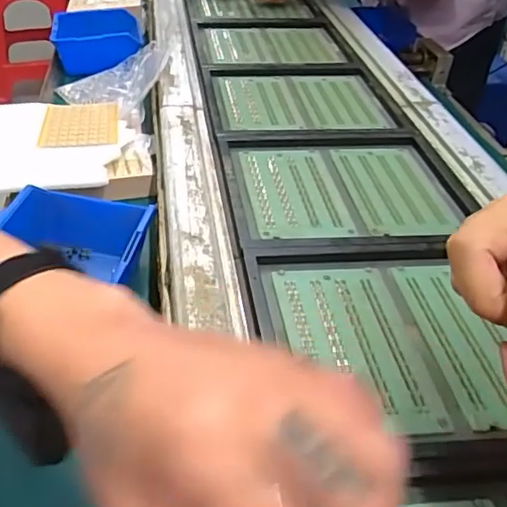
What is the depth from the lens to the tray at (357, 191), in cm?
54.0
